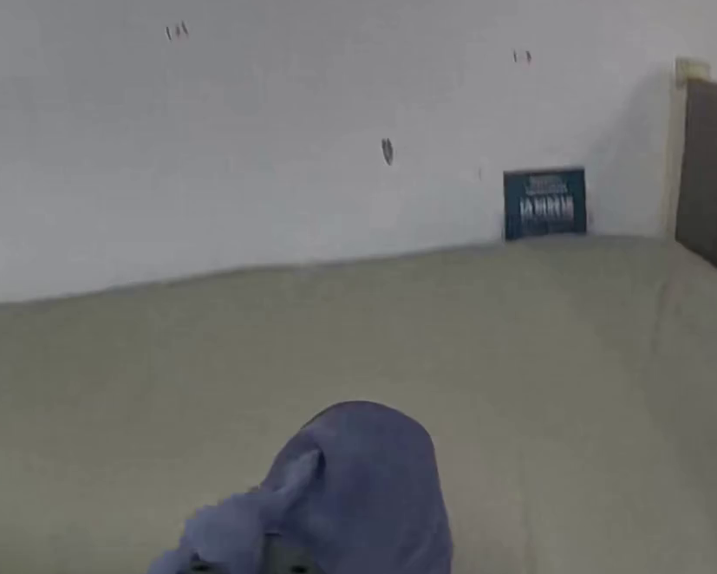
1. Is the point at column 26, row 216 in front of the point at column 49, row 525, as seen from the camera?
No.
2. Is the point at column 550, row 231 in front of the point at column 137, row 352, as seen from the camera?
No.
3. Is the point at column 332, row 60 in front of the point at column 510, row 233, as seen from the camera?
Yes.
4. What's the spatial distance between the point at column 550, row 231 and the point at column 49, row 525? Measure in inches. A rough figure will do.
Looks like 39 inches.
